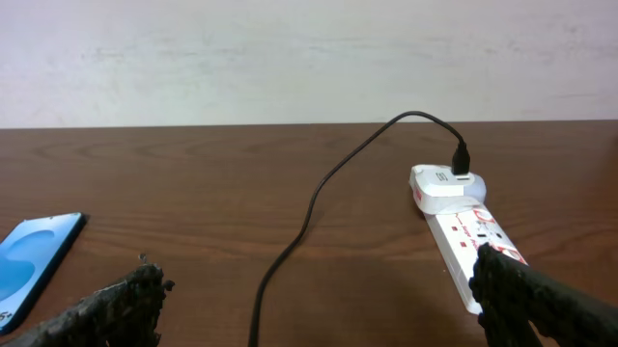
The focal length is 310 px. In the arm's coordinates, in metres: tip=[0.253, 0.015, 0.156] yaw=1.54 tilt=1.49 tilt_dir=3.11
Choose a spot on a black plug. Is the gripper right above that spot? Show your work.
Black plug: pixel (460, 168)
Going straight down, the gripper lands: below the image
Error right in the image: about 0.159 m
Error up in the image: about 0.227 m
Image right, in the arm's axes = (cos(yaw), sin(yaw)) = (cos(1.54), sin(1.54)) = (0.031, 1.000)
Image up, in the arm's axes = (-sin(yaw), cos(yaw)) = (-1.000, 0.031)
Move = error right * image right + error up * image up = 0.159 * (0.031, 1.000) + 0.227 * (-1.000, 0.031) = (-0.222, 0.166) m
Target = tip + move = (0.253, 0.015) + (-0.222, 0.166) = (0.031, 0.181) m
Length of the move = sqrt((-0.222)^2 + 0.166^2) = 0.277 m
Lined up (within 0.02 m)? 0.277 >= 0.02, so no
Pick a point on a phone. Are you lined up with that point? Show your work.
Phone: pixel (35, 246)
Going straight down, the gripper lands: below the image
Error right in the image: about -0.299 m
Error up in the image: about 0.187 m
Image right, in the arm's axes = (cos(yaw), sin(yaw)) = (cos(1.54), sin(1.54)) = (0.031, 1.000)
Image up, in the arm's axes = (-sin(yaw), cos(yaw)) = (-1.000, 0.031)
Move = error right * image right + error up * image up = -0.299 * (0.031, 1.000) + 0.187 * (-1.000, 0.031) = (-0.196, -0.293) m
Target = tip + move = (0.253, 0.015) + (-0.196, -0.293) = (0.057, -0.278) m
Length of the move = sqrt((-0.196)^2 + (-0.293)^2) = 0.353 m
Lined up (within 0.02 m)? 0.353 >= 0.02, so no
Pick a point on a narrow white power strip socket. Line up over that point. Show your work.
Narrow white power strip socket: pixel (449, 194)
Going straight down, the gripper lands: below the image
Error right in the image: about 0.144 m
Error up in the image: about 0.206 m
Image right, in the arm's axes = (cos(yaw), sin(yaw)) = (cos(1.54), sin(1.54)) = (0.031, 1.000)
Image up, in the arm's axes = (-sin(yaw), cos(yaw)) = (-1.000, 0.031)
Move = error right * image right + error up * image up = 0.144 * (0.031, 1.000) + 0.206 * (-1.000, 0.031) = (-0.202, 0.150) m
Target = tip + move = (0.253, 0.015) + (-0.202, 0.150) = (0.051, 0.165) m
Length of the move = sqrt((-0.202)^2 + 0.150^2) = 0.252 m
Lined up to begin with (within 0.02 m)? 0.252 >= 0.02, so no
